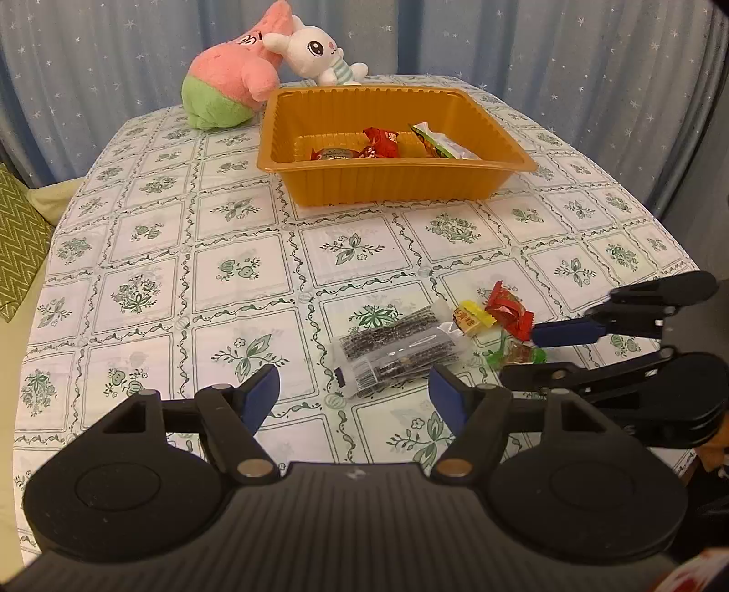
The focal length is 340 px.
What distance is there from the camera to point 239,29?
0.623 meters

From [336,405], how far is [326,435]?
2.0 centimetres

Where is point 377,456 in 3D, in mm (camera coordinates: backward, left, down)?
(-184, -13, 99)

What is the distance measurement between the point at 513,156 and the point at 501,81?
0.672m

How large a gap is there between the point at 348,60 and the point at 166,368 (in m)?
0.753

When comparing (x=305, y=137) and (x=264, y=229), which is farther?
(x=305, y=137)

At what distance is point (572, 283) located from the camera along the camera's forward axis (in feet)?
0.894

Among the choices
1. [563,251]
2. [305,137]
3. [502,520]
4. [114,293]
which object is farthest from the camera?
[305,137]

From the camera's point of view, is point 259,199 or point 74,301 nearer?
point 74,301

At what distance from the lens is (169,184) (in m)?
0.356

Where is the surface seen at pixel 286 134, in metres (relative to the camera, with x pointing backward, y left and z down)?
(-0.374, 0.082, -0.185)

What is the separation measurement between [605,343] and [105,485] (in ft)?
1.057

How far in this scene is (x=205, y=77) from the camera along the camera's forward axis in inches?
15.13

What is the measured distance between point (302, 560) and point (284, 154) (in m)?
0.350

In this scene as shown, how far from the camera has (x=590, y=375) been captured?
13.5 cm

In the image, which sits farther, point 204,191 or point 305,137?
point 305,137

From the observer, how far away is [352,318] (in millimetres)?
247

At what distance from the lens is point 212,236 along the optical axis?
0.989 feet

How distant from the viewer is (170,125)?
493 millimetres

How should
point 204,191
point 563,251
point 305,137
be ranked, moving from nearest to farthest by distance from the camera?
point 563,251 → point 204,191 → point 305,137

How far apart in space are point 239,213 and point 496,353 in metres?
0.267

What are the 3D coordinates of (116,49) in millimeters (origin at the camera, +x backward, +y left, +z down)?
(-551, 625, -627)

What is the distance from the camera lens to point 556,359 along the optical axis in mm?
224
